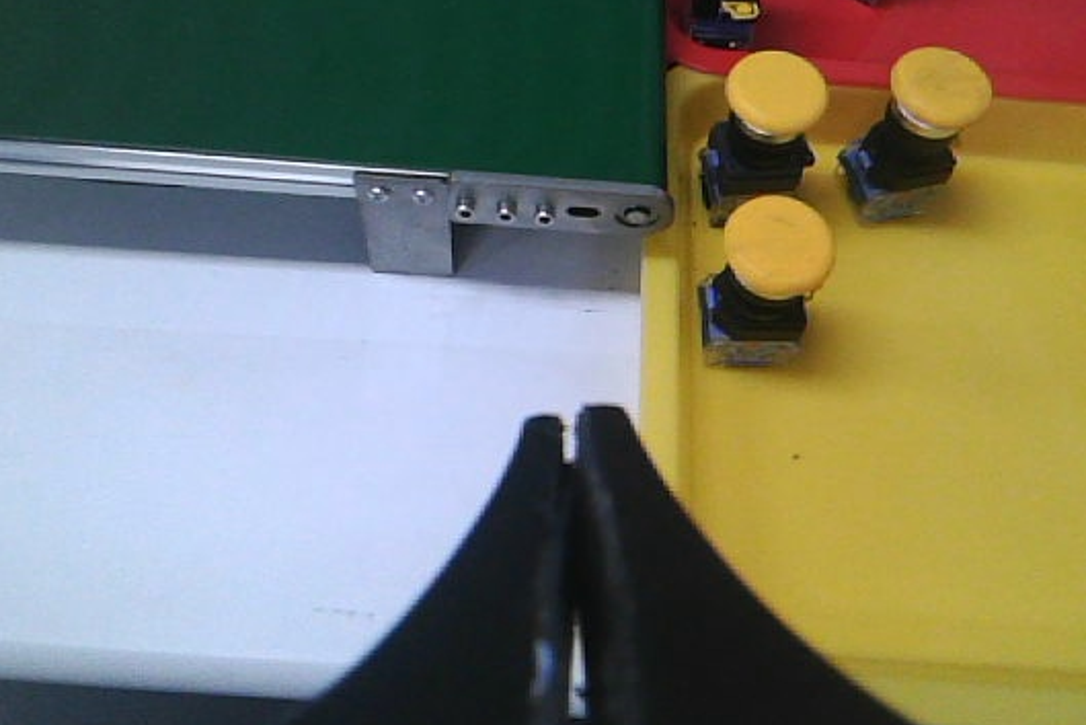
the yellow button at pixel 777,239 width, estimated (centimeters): 3.5
